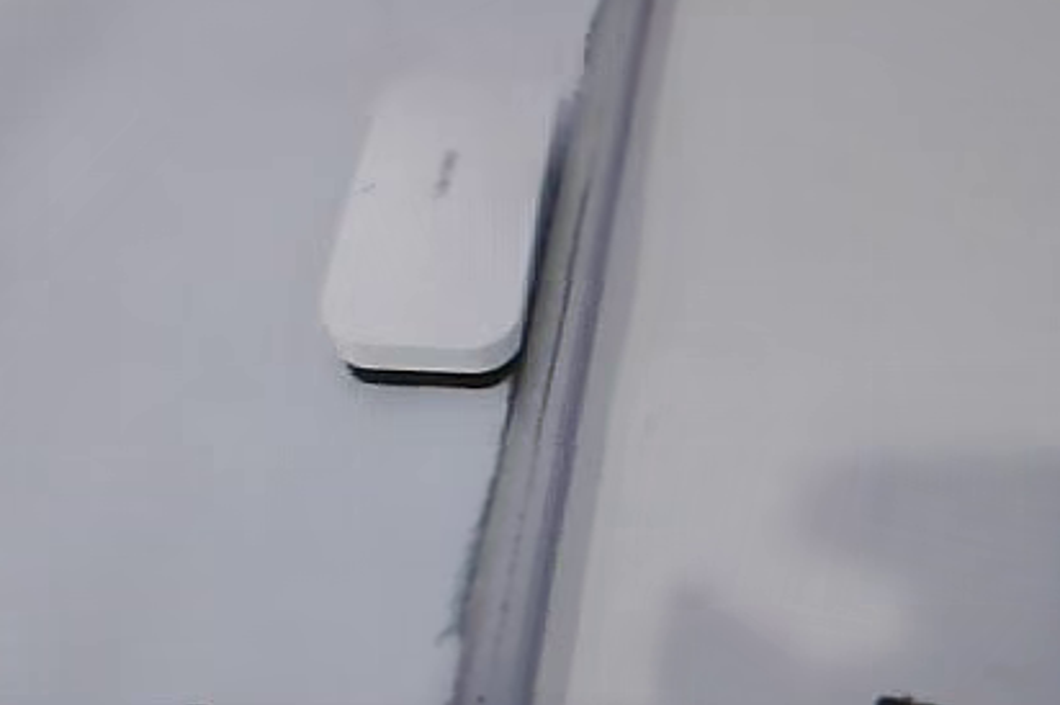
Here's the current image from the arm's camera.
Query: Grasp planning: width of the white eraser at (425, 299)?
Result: That'd be about 0.065 meters.
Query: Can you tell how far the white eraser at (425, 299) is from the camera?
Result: About 0.394 meters.
